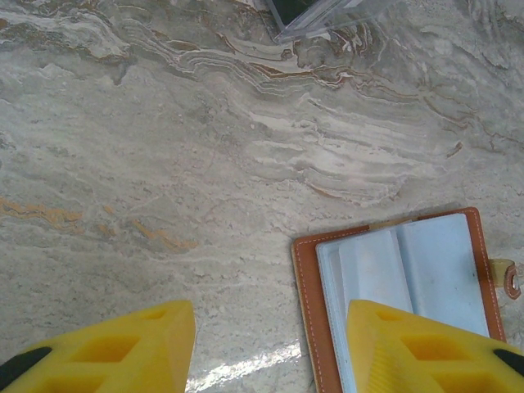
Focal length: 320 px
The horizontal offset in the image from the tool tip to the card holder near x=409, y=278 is 0.090 m right.
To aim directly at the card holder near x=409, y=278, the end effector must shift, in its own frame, down.
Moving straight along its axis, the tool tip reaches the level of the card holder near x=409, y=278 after 0.095 m.
